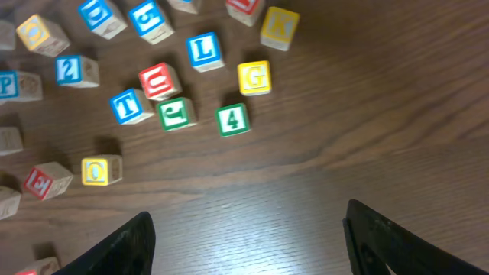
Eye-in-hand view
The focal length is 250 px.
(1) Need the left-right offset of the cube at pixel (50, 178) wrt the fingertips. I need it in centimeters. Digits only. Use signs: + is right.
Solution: -21.8
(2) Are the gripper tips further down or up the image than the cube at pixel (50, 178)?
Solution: down
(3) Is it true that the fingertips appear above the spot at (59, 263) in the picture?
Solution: yes
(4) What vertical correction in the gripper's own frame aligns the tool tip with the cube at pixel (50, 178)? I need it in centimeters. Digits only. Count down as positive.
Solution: 8.7
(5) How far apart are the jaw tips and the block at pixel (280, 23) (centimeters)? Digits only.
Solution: 21.4
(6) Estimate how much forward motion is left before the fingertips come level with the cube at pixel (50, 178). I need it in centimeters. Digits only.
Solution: 16.0
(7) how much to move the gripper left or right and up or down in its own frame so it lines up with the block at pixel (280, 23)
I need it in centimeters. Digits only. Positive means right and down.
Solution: [3.7, -7.2]
